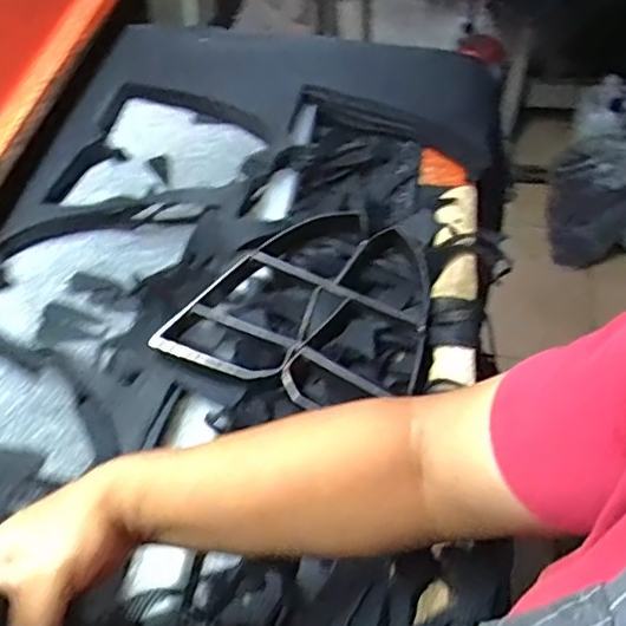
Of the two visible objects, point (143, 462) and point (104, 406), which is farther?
point (104, 406)

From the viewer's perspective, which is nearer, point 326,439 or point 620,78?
point 326,439

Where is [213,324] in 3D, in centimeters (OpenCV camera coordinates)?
(-9.1, 1.0, 61.1)

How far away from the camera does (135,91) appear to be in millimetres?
897

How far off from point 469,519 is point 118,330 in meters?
0.418

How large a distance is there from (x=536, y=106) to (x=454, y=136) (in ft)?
4.593

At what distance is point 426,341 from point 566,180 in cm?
139.8

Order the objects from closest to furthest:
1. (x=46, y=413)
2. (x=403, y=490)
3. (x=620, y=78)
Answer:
(x=403, y=490) → (x=46, y=413) → (x=620, y=78)

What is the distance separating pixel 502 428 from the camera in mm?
327

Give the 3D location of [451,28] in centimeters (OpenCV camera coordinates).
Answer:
(42.7, -87.3, 206.2)

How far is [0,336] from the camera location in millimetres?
659

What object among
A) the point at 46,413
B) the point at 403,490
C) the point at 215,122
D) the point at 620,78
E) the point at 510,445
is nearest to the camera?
the point at 510,445

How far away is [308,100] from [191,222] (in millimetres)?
238

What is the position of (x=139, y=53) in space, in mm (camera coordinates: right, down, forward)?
(-234, -350, 907)

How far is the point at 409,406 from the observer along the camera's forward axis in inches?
16.64

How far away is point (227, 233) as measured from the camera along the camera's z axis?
27.03 inches

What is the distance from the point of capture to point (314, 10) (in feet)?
6.647

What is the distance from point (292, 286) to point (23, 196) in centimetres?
32.2

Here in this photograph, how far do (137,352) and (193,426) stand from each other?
3.91 inches

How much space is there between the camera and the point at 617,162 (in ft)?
5.493

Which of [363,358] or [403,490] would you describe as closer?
[403,490]

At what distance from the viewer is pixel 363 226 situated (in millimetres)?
700

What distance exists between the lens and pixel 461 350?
1.951 ft
